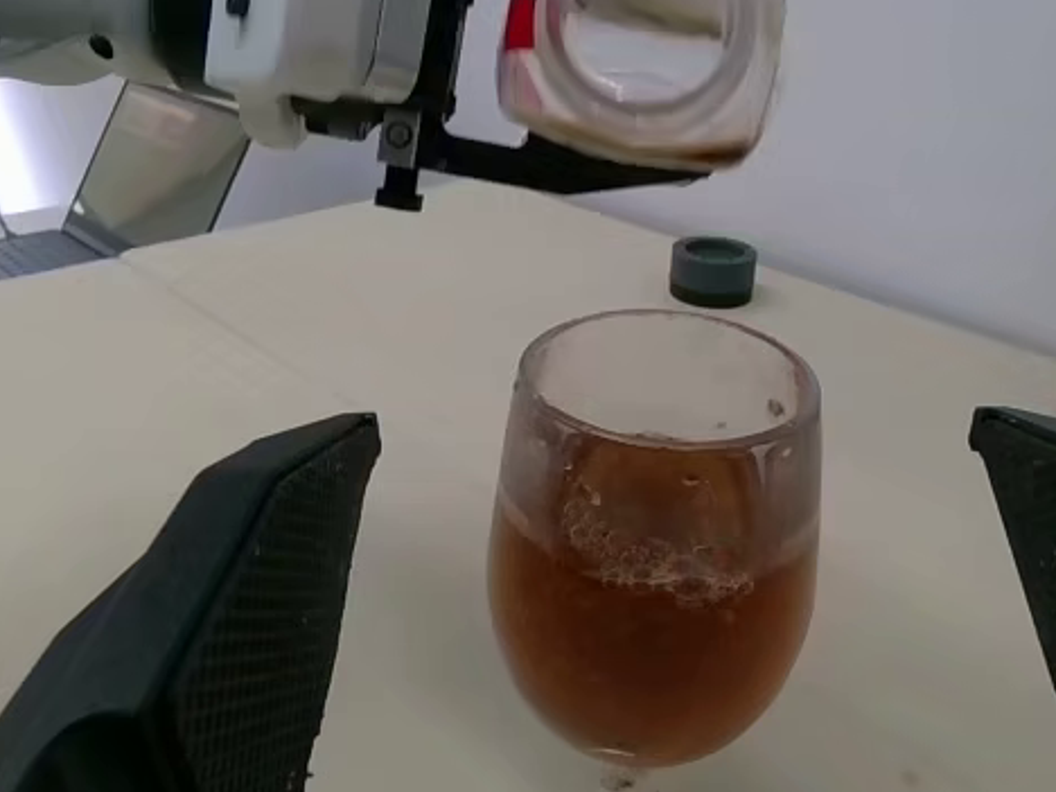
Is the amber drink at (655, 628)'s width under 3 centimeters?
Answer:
no
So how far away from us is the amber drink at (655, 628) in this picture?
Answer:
The camera is 16.0 centimeters from the amber drink at (655, 628).
